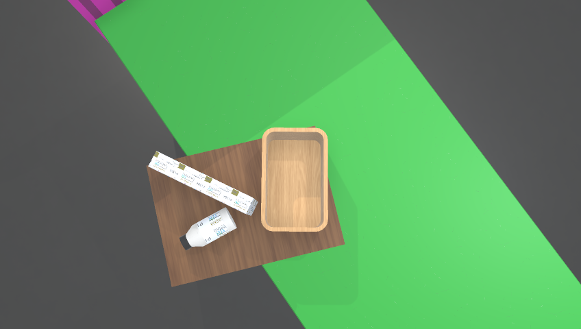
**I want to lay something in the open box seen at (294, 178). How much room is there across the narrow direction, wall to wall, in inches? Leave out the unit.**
4.3

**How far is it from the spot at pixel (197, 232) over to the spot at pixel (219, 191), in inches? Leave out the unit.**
5.2

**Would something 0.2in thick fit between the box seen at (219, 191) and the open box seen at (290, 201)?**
Yes

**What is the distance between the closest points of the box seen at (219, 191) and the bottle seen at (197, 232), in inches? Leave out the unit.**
0.3

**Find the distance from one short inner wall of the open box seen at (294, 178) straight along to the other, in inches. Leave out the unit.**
7.1

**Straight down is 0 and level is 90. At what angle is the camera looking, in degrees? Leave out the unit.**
7

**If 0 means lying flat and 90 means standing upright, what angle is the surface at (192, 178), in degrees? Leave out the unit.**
0

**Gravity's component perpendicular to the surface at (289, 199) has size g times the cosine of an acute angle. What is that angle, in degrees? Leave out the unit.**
0

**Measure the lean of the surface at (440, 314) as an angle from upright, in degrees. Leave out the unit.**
90

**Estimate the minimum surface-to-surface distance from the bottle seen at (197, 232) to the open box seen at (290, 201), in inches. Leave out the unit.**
2.2

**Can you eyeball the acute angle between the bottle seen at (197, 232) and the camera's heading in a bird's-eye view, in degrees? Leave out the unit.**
58

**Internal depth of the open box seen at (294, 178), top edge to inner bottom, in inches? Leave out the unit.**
3.6

